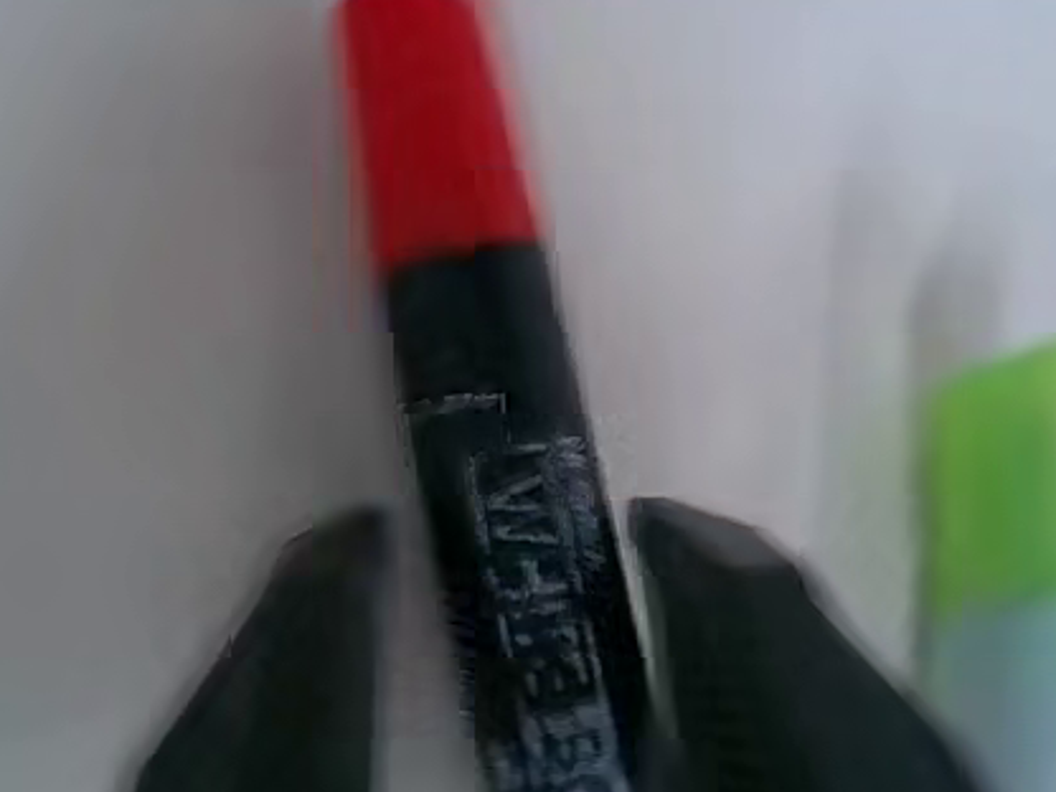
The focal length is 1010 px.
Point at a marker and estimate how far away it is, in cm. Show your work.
Location: (521, 529)
Edges: (429, 532), (602, 494)
Span in pixels = sqrt((602 - 429)^2 + (532 - 494)^2) = 177 px
Actual span ≈ 1.6 cm
Distance = focal length * actual span / span in pixels = 1010 * 1.6 / 177 = 9.1 cm
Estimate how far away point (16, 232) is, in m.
0.095
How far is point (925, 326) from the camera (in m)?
0.150
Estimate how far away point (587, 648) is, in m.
0.089
